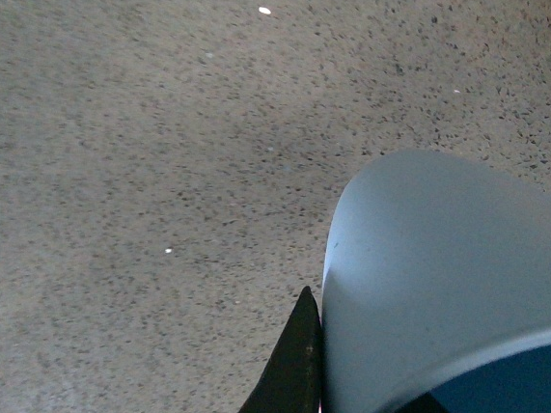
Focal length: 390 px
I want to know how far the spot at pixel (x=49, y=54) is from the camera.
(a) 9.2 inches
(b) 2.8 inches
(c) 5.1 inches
(a)

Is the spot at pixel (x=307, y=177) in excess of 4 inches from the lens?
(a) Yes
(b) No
(a)

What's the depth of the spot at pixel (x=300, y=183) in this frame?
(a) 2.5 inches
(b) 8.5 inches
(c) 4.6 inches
(b)

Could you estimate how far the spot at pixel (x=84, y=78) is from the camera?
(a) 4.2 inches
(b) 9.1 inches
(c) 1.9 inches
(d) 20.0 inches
(b)

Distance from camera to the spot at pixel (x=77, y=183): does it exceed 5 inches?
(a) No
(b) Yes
(b)

